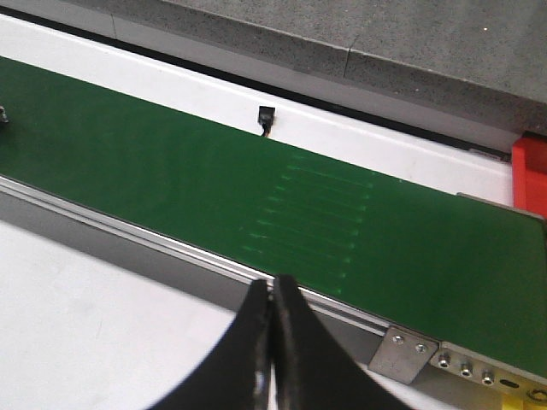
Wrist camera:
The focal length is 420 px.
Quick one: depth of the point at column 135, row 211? 33.6 centimeters
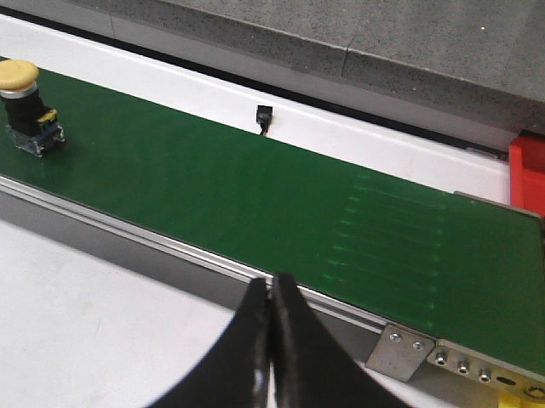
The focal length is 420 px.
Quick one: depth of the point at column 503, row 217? 36.2 centimeters
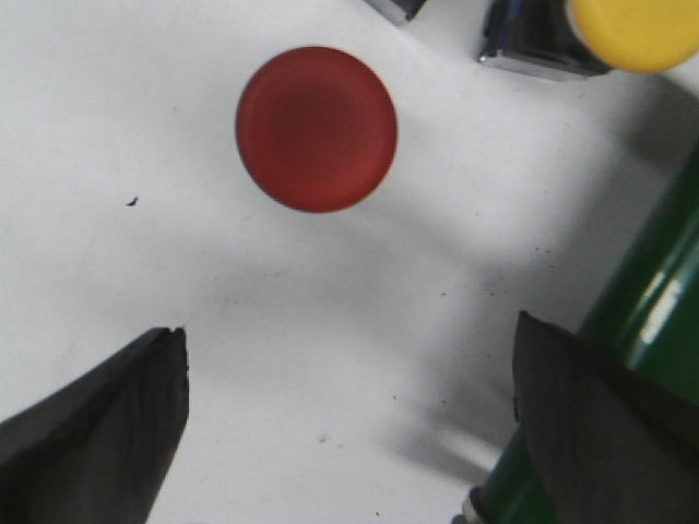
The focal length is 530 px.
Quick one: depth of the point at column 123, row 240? 20.2 centimeters
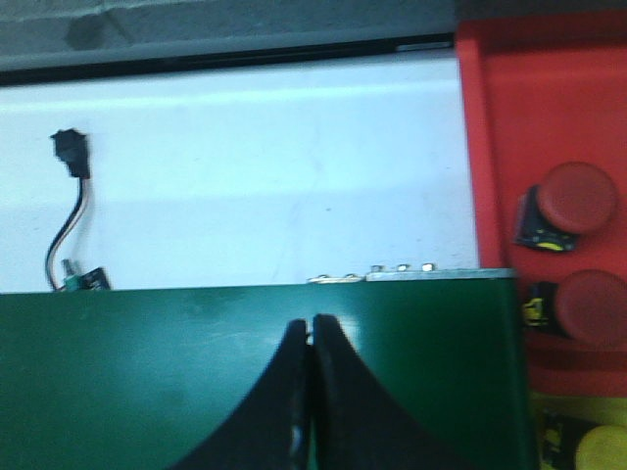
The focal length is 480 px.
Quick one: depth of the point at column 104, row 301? 27.9 centimeters
